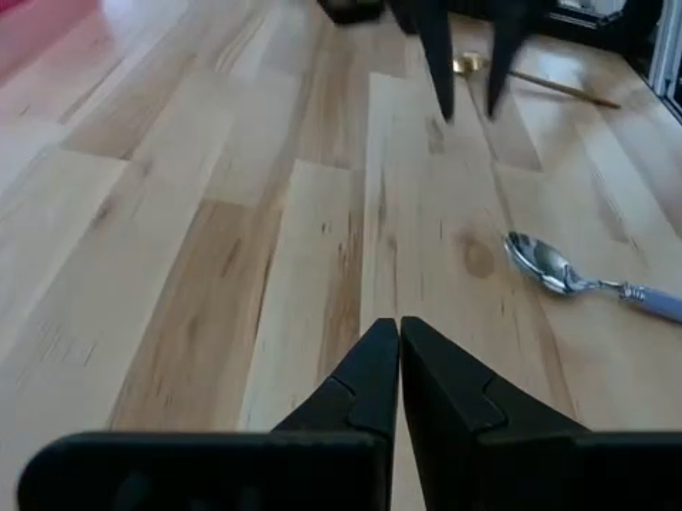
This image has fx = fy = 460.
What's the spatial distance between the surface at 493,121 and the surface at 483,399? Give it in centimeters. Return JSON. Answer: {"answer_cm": 34.7}
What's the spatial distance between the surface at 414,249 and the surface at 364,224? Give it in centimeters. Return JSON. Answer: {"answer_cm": 3.0}
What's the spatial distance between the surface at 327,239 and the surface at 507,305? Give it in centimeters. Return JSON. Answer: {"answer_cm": 9.9}
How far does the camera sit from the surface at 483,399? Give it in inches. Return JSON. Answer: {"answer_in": 2.6}
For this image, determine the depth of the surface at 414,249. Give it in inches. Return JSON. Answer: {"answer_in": 9.8}
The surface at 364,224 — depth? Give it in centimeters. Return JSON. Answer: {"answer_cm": 25.5}
